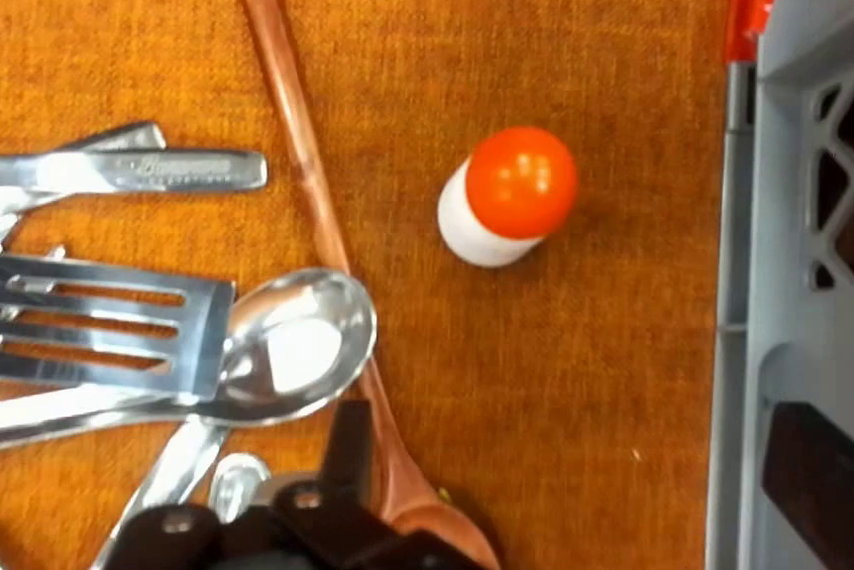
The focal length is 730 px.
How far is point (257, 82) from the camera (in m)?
0.236
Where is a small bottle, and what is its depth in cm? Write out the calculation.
Location: (507, 195)
Opposite edges: (474, 153), (540, 240)
Apparent size = sqrt((540 - 474)^2 + (240 - 153)^2) = 109 px
Actual size: about 2.9 cm
Depth = focal length * actual size / apparent size = 730 * 2.9 / 109 = 19.4 cm
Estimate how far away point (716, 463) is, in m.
0.245
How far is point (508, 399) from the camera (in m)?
0.242
